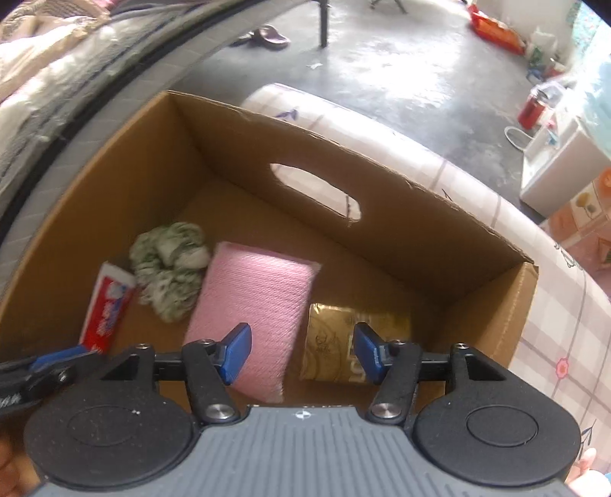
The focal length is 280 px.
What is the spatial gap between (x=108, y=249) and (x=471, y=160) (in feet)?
3.173

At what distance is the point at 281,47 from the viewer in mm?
1021

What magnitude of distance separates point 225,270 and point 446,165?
24.1cm

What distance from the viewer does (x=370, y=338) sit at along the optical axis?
0.341 ft

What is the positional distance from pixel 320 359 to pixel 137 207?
0.201 metres

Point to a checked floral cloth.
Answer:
(553, 325)

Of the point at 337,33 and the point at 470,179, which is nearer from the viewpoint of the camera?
the point at 470,179

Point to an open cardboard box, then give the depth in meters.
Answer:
[420,229], 0.157 meters

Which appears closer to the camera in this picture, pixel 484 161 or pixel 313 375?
pixel 313 375

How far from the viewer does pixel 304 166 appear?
0.589 ft

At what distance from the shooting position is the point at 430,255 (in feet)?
0.556

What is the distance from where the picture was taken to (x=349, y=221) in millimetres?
205

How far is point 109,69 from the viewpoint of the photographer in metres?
0.356

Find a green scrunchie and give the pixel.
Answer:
(167,263)

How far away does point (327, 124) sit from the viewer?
29.0 centimetres

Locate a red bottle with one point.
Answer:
(532,107)

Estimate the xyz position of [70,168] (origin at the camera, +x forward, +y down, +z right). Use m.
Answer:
(0.478, -0.221, -0.550)

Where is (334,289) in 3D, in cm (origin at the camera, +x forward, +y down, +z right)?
(23.0, 2.2, 2.5)

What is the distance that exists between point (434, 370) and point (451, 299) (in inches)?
5.04

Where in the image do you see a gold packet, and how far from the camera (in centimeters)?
(332, 340), 19.0 centimeters

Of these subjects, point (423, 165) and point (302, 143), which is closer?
point (302, 143)

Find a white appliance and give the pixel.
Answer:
[553,164]

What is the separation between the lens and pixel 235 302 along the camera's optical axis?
200 millimetres
